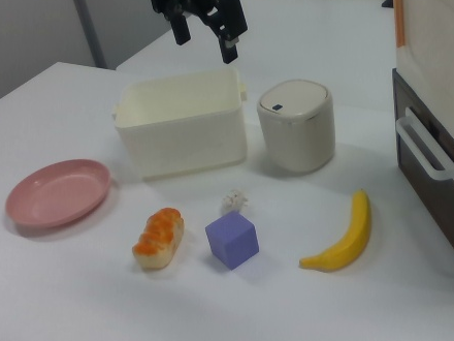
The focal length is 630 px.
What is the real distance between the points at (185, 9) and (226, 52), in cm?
7.6
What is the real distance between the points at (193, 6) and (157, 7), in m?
0.090
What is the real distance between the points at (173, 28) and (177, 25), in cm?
0.7
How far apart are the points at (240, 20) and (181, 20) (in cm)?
11.9
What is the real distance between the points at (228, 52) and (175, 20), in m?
0.099
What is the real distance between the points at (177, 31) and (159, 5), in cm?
4.2
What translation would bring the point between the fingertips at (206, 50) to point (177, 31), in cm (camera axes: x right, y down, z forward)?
-4.0, -2.6, 0.7
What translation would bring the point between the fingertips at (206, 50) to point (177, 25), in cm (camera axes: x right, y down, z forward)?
-4.0, -3.4, 0.3
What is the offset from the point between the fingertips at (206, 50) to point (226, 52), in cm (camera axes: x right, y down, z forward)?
3.2, 0.8, -4.1
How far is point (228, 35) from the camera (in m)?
0.770
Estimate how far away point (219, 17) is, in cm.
78.3
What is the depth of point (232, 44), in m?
0.798
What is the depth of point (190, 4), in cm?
77.4
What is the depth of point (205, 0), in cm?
76.3
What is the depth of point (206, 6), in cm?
77.3
